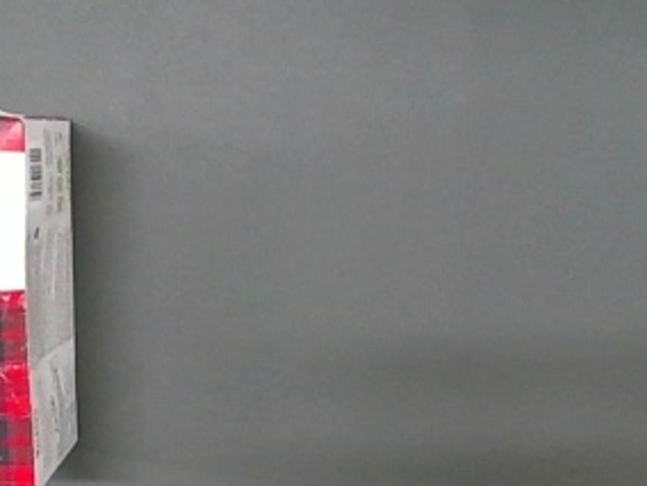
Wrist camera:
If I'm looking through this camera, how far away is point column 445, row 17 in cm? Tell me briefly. 53.3 cm.
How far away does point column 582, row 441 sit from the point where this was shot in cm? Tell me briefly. I'd say 56.8 cm.
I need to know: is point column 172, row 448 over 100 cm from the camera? No.
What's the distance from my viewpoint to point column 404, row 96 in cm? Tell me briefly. Roughly 53.7 cm from the viewpoint.
